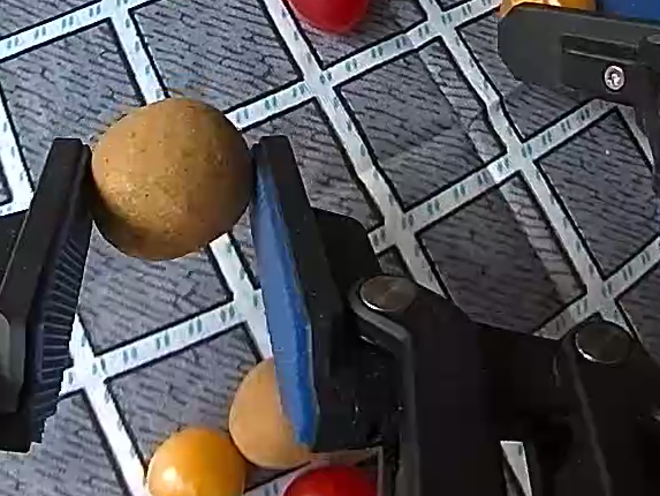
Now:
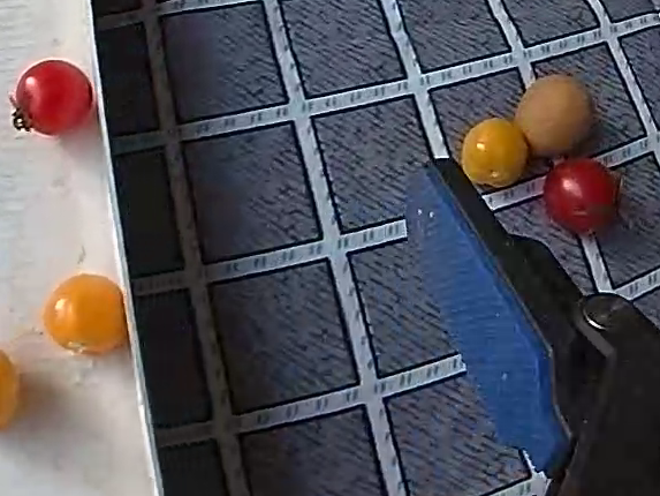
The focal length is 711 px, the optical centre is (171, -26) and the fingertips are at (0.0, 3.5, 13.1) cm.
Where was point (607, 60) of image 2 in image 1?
[396, 275]
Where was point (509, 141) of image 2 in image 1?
[216, 466]
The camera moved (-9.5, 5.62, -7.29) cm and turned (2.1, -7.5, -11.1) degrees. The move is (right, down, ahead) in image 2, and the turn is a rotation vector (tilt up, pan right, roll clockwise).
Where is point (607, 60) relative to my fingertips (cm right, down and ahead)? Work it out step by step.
In image 1: (396, 275)
Lens distortion: significant, but it mostly cancels in the depth
Corrected for the turn = (396, 275) rotated by (-2.1, 7.5, 11.1) degrees = (437, 371)
Disparity in y = 371 − 60 = 311 px
Pixels from centre = 371 − (-26) = 397 px
Depth = (focal length × move down − pixels from centre × move ahead) / disparity = (711 × 5.62 − 397 × (-7.29)) / 311 = (3995.82 − (-2894.13)) / 311 = 6889.95 / 311 = 22.2 cm
Right of the camera ≈ 15.8 cm
Down from the camera ≈ 3.1 cm
Offset = (right, down, depth) − fingertips = (15.8, 3.1, 22.2) − (0.0, 3.5, 13.1) = (15.8, -0.4, 9.1) cm
If I closed now, would that point be between the fingertips? no
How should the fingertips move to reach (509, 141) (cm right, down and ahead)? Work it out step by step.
In image 1: (216, 466)
Lens distortion: too large to triangulate
Depth ≈ 18.4 cm
Right of the camera ≈ 9.7 cm
Down from the camera ≈ 4.8 cm
Offset = (right, down, depth) − fingertips = (9.7, 4.8, 18.4) − (0.0, 3.5, 13.1) = (9.7, 1.3, 5.3) cm
If I closed now, would that point be between the fingertips? no
